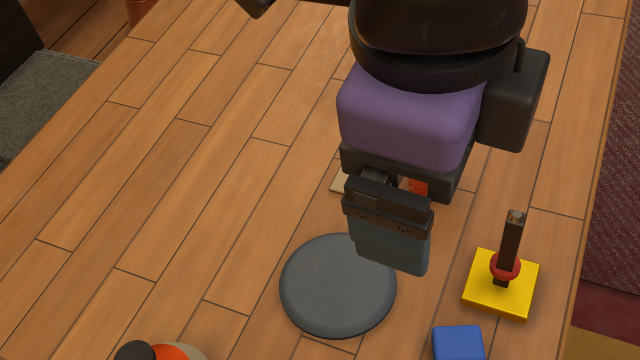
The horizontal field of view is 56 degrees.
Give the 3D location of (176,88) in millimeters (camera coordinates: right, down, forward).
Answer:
(-313, -200, 1319)

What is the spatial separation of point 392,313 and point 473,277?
13.6 centimetres

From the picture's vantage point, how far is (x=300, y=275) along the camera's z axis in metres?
0.97

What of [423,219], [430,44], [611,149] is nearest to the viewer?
[430,44]

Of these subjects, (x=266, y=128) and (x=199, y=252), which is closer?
(x=199, y=252)

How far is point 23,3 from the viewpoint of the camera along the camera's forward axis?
2435 millimetres

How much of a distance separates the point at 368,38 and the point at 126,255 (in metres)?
0.93

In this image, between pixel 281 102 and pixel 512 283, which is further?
pixel 281 102

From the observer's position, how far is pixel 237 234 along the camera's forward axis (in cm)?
105.8

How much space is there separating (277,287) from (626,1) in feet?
3.26

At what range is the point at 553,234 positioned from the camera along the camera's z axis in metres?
0.98

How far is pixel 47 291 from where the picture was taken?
3.381ft

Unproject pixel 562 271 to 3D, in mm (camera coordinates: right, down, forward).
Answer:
(378, 143, 943)

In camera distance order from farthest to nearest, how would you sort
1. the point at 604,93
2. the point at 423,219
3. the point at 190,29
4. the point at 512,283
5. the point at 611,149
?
1. the point at 611,149
2. the point at 190,29
3. the point at 604,93
4. the point at 512,283
5. the point at 423,219

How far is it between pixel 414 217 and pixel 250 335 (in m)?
0.73

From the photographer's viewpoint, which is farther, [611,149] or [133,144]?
[611,149]

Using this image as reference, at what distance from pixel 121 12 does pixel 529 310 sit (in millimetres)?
2576

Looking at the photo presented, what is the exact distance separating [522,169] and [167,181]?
0.66 meters

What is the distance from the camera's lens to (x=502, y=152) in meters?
1.10

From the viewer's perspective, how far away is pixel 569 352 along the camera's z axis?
1.60 metres

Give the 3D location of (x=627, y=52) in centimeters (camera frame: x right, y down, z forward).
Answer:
(115.5, -47.9, 227.2)

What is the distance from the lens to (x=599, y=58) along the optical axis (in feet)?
4.02

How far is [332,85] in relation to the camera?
126.7 centimetres
